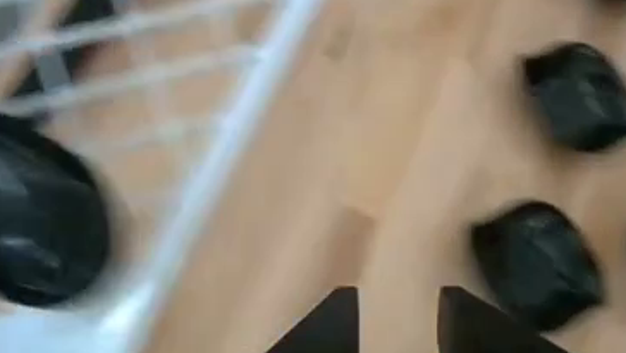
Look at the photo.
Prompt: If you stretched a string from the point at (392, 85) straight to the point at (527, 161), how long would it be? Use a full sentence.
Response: A string stretched from the point at (392, 85) to the point at (527, 161) would measure 11.8 cm.

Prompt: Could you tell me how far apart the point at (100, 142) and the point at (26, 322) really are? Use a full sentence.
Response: distance from the point at (100, 142) to the point at (26, 322) is roughly 19.7 cm

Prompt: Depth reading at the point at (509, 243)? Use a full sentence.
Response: Measured from the camera, the point at (509, 243) is 37.2 cm away.

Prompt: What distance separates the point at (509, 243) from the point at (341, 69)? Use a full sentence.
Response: The distance of the point at (509, 243) from the point at (341, 69) is about 17.3 cm.

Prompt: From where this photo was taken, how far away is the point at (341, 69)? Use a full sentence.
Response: The depth of the point at (341, 69) is 41.4 cm.

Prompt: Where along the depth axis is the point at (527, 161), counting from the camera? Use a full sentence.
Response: The point at (527, 161) has a depth from the camera of 41.7 cm.

